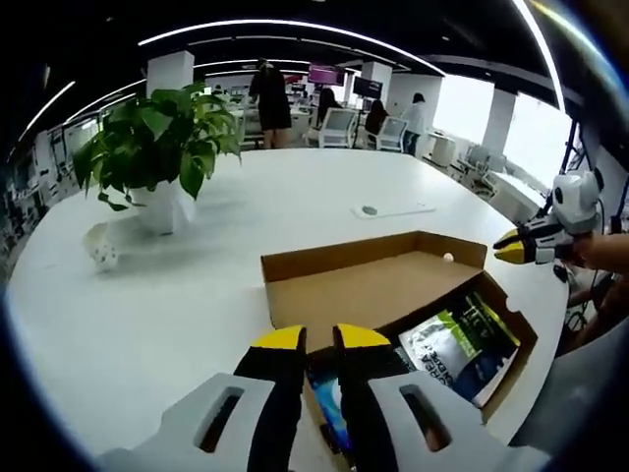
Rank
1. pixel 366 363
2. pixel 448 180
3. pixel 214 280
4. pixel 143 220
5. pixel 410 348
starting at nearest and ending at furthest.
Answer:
pixel 366 363, pixel 410 348, pixel 214 280, pixel 143 220, pixel 448 180

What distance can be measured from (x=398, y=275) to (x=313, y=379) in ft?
0.593

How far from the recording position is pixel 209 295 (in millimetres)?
274

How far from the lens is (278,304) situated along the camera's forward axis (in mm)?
227

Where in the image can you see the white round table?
(147,305)

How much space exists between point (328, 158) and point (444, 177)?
1.990 ft

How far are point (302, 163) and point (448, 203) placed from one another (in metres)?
0.565

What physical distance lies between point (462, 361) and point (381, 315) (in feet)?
0.384

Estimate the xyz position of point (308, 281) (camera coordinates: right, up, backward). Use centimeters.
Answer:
(-1.9, -6.5, -28.6)

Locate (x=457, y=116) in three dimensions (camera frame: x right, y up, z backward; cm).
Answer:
(350.5, 304.6, -385.3)

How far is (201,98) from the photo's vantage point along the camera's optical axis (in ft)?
0.979

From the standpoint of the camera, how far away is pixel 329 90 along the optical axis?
2284mm

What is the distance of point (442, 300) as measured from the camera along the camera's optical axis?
21.2 centimetres

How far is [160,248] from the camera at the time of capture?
33.1 centimetres

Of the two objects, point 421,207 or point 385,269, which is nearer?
point 385,269

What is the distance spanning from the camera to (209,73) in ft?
14.430

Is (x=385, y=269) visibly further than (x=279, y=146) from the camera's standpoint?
No

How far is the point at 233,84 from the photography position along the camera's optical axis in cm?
501.4
